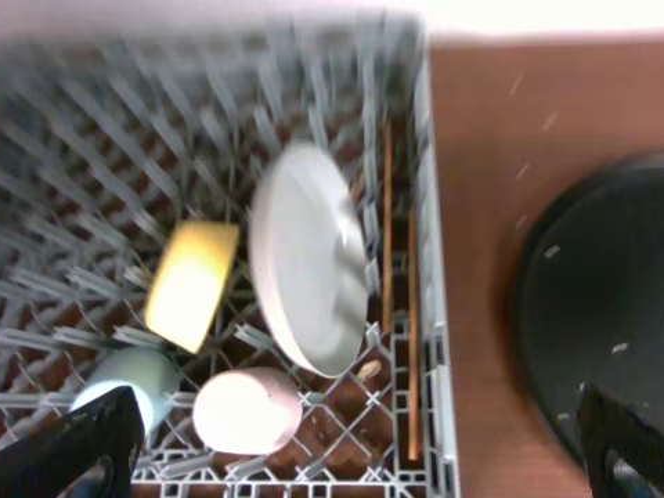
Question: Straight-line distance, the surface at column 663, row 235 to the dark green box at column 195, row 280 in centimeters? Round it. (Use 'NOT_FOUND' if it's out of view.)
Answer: NOT_FOUND

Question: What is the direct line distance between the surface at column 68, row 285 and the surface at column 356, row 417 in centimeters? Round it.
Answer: approx. 33 centimetres

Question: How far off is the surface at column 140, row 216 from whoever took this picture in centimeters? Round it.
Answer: approx. 49 centimetres

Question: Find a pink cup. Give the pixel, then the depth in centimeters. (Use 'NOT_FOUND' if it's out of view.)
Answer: column 248, row 412, 34 centimetres

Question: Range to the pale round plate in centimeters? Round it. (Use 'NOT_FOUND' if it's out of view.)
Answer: approx. 39 centimetres

